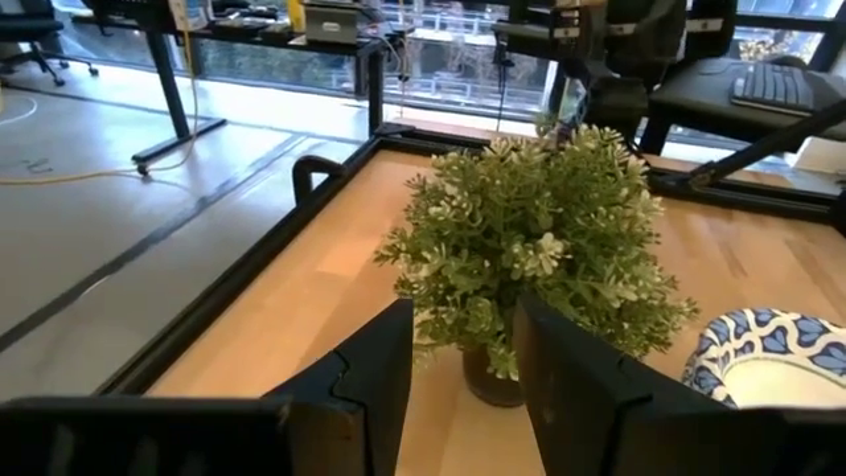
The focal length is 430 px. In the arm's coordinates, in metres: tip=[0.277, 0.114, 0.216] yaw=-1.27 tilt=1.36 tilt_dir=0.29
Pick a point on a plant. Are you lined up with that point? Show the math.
Plant: pixel (537, 251)
Going straight down, the gripper lands: below the picture
Offset right in the picture ≈ 0.048 m
Offset up in the picture ≈ 0.099 m
Picture right, in the arm's axes = (cos(yaw), sin(yaw)) = (cos(-1.27), sin(-1.27)) = (0.296, -0.955)
Picture up, in the arm's axes = (-sin(yaw), cos(yaw)) = (0.955, 0.296)
Move = offset right · picture right + offset up · picture up = 0.048 · (0.296, -0.955) + 0.099 · (0.955, 0.296) = (0.109, -0.017) m
Goal = tip + move = (0.277, 0.114) + (0.109, -0.017) = (0.386, 0.097) m
Distance to move = √(0.109² + (-0.017)²) = 0.110 m
Lined up (within 0.02 m)? 0.110 ≥ 0.02, so no
